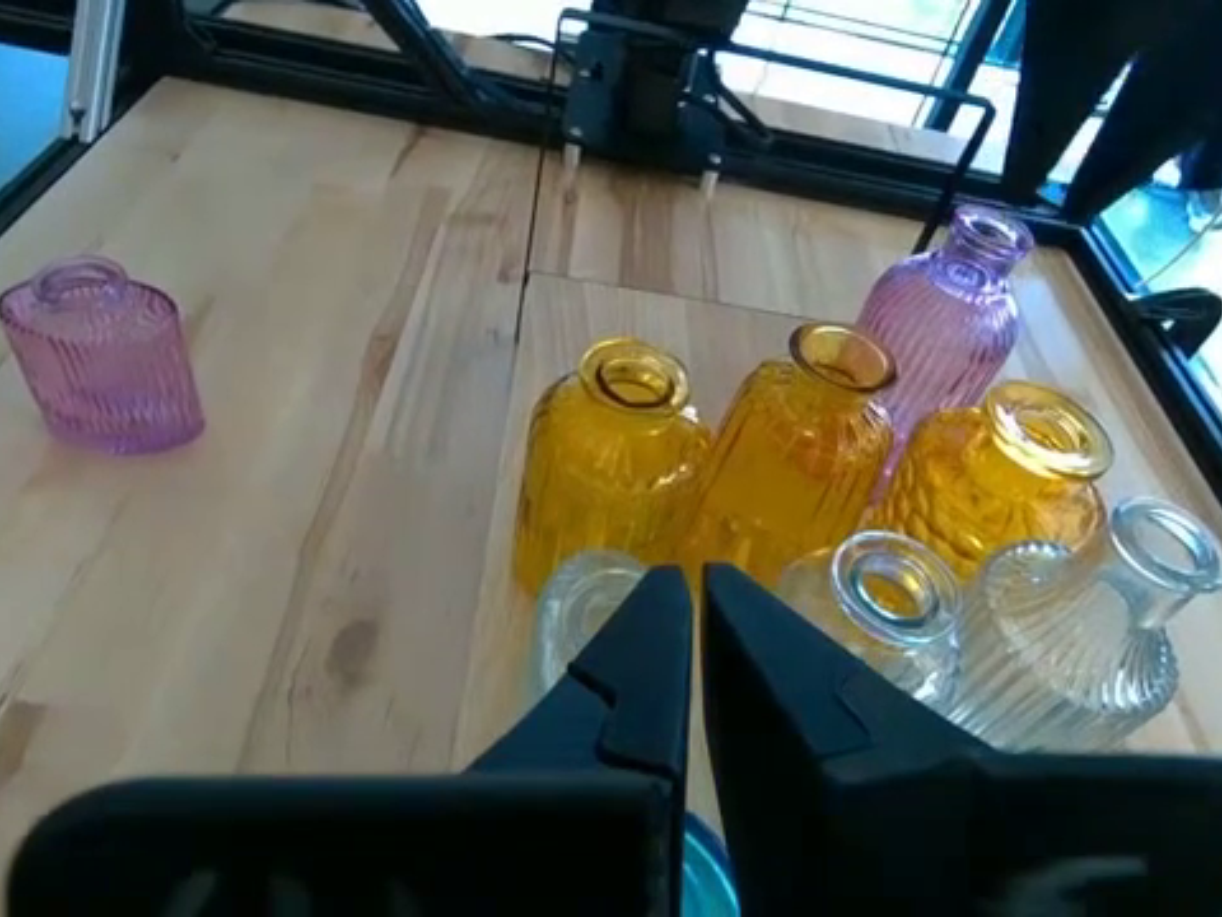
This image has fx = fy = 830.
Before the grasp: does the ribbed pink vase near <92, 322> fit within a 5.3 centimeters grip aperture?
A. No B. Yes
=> A
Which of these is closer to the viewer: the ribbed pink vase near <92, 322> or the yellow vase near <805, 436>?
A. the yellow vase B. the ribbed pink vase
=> A
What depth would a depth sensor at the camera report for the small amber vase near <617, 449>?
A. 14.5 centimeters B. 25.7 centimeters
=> B
